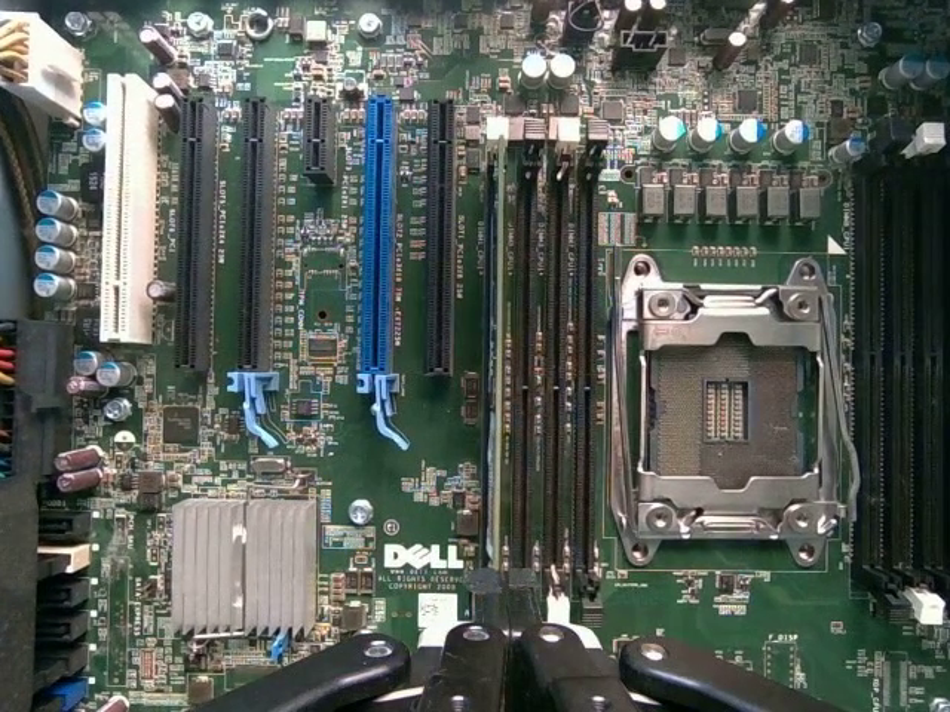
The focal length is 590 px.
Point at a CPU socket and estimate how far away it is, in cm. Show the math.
Pixel: (723, 433)
Edges: (727, 285), (727, 539)
Span in pixels = 539 - 285 = 254 px
Physical span ≈ 8.4 cm
Distance from the camera = focal length * physical span / span in pixels = 590 * 8.4 / 254 = 19.5 cm
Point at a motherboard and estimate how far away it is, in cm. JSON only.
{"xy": [453, 297], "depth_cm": 19.7}
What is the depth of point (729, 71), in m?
0.199
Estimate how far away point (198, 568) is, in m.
0.185
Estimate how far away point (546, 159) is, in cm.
19.3
